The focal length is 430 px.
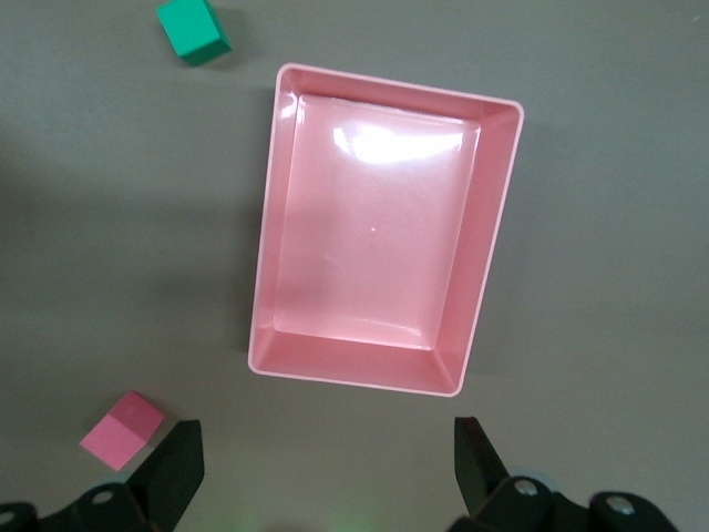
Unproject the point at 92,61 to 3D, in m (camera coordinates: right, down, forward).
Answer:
(-0.301, -0.234, 0.482)

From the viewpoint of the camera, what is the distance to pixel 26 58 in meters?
0.48

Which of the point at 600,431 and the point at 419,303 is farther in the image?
the point at 600,431

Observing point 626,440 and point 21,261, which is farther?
point 626,440

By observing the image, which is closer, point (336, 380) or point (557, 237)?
point (336, 380)

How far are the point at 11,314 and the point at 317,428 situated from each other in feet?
1.42

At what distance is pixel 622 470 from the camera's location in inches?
25.10

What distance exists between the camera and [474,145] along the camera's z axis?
1.688ft

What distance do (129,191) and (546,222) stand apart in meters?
0.52

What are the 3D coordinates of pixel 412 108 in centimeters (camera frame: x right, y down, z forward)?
(6.4, -18.3, 49.0)

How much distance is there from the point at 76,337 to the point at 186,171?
10.70 inches

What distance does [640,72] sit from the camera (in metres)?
0.50

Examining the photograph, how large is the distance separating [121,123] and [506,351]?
566 millimetres

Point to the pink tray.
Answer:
(494,239)

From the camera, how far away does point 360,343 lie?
22.49 inches

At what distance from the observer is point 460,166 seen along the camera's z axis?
52.1 cm

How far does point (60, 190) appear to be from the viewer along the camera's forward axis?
51.6 centimetres

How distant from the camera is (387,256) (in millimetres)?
547
